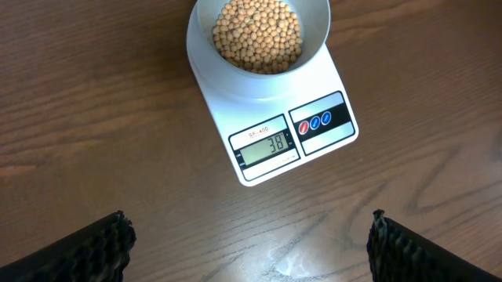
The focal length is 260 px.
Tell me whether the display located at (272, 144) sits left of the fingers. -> no
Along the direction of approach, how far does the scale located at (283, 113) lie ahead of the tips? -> 7.8 inches
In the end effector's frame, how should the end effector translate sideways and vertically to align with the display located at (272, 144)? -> right by 0.9 inches, down by 2.2 inches
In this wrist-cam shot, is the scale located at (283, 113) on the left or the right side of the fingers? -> right
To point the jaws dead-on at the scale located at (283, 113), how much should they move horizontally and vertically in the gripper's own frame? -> right by 1.3 inches, down by 1.0 inches
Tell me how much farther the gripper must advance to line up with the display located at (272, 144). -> 7.3 inches
